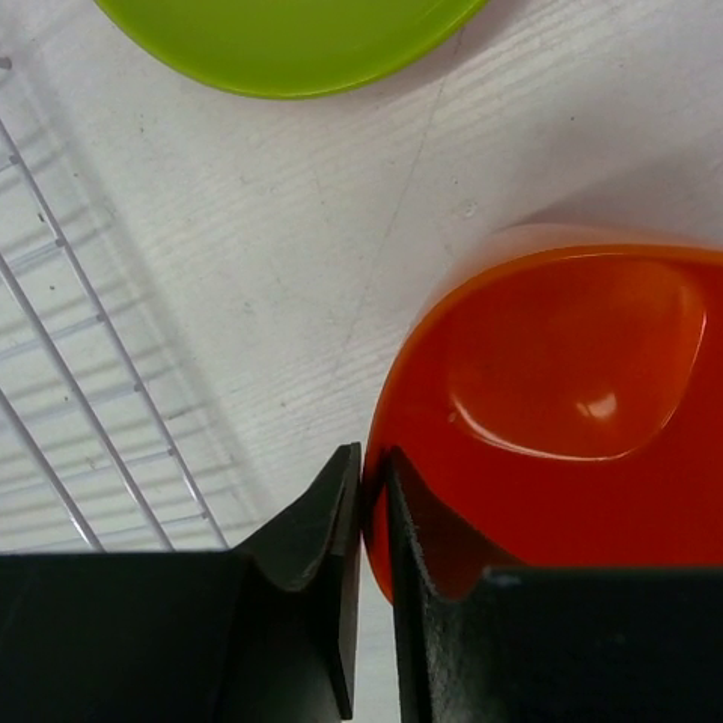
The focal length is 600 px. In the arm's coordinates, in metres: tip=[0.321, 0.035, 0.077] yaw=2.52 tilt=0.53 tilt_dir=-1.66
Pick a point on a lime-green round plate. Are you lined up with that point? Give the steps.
Lime-green round plate: at (268, 48)
Going straight down, the gripper lands at: (411, 374)
Gap right in the image ≈ -0.041 m
Gap up in the image ≈ 0.092 m
Image right, in the arm's axes = (cos(yaw), sin(yaw)) = (cos(2.52), sin(2.52)) = (-0.813, 0.582)
Image up, in the arm's axes = (-sin(yaw), cos(yaw)) = (-0.582, -0.813)
Move = gap right × image right + gap up × image up = -0.041 × (-0.813, 0.582) + 0.092 × (-0.582, -0.813) = (-0.020, -0.099) m
Goal = tip + move = (0.321, 0.035) + (-0.020, -0.099) = (0.301, -0.064) m
Length of the move = √((-0.020)² + (-0.099)²) = 0.101 m
Lined up (within 0.02 m)? 0.101 ≥ 0.02, so no
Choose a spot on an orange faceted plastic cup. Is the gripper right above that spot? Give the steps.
Orange faceted plastic cup: at (616, 398)
Going straight down, the gripper lands at: (411, 374)
Gap right in the image ≈ 0.062 m
Gap up in the image ≈ -0.008 m
Image right, in the arm's axes = (cos(yaw), sin(yaw)) = (cos(2.52), sin(2.52)) = (-0.813, 0.582)
Image up, in the arm's axes = (-sin(yaw), cos(yaw)) = (-0.582, -0.813)
Move = gap right × image right + gap up × image up = 0.062 × (-0.813, 0.582) + (-0.008) × (-0.582, -0.813) = (-0.046, 0.043) m
Goal = tip + move = (0.321, 0.035) + (-0.046, 0.043) = (0.275, 0.078) m
Length of the move = √((-0.046)² + 0.043²) = 0.063 m
Lined up (within 0.02 m)? 0.063 ≥ 0.02, so no
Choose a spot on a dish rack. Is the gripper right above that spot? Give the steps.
Dish rack: at (18, 330)
Going straight down, the gripper lands at: (411, 374)
Gap right in the image ≈ -0.179 m
Gap up in the image ≈ -0.010 m (measured parallel to the ground, though from here the point appears above the landing spot)
Image right, in the arm's axes = (cos(yaw), sin(yaw)) = (cos(2.52), sin(2.52)) = (-0.813, 0.582)
Image up, in the arm's axes = (-sin(yaw), cos(yaw)) = (-0.582, -0.813)
Move = gap right × image right + gap up × image up = -0.179 × (-0.813, 0.582) + (-0.010) × (-0.582, -0.813) = (0.151, -0.096) m
Goal = tip + move = (0.321, 0.035) + (0.151, -0.096) = (0.472, -0.061) m
Length of the move = √(0.151² + (-0.096)²) = 0.179 m
Lined up (within 0.02 m)? 0.179 ≥ 0.02, so no
